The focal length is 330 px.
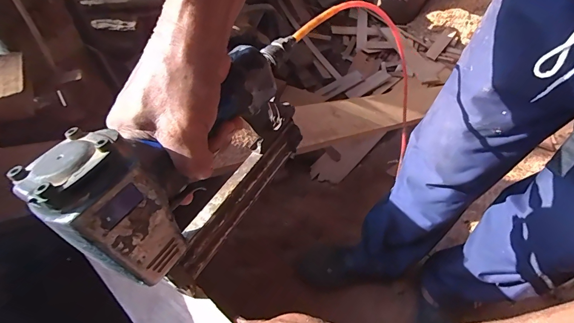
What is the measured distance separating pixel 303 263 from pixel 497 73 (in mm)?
660

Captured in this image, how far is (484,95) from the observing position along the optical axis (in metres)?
0.44

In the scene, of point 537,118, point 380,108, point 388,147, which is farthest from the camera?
point 388,147

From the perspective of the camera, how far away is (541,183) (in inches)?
20.13

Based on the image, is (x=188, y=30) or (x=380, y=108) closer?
(x=188, y=30)

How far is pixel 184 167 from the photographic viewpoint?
9.10 inches

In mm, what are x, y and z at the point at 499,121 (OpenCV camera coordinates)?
(304, -57, 459)

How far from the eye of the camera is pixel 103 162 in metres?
0.19

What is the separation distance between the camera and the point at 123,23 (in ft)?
2.62

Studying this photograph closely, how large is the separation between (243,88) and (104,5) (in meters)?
0.73

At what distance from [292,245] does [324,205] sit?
0.551ft

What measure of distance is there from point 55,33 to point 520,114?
837mm

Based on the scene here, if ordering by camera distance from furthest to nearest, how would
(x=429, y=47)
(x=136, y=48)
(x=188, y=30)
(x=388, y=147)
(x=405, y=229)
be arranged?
(x=429, y=47) → (x=388, y=147) → (x=136, y=48) → (x=405, y=229) → (x=188, y=30)

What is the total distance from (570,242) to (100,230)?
58.9 centimetres

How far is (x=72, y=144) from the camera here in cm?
20.2

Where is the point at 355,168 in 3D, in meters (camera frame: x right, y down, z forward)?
(0.235, 0.024, 1.125)

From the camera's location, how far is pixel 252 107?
0.29 m

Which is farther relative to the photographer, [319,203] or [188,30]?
[319,203]

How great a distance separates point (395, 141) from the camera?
1294 millimetres

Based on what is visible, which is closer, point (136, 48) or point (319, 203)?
point (136, 48)

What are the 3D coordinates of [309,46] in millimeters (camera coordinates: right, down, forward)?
(112, -555, 1571)

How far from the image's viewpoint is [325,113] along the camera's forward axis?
2.935 ft

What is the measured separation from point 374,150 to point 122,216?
3.569 ft
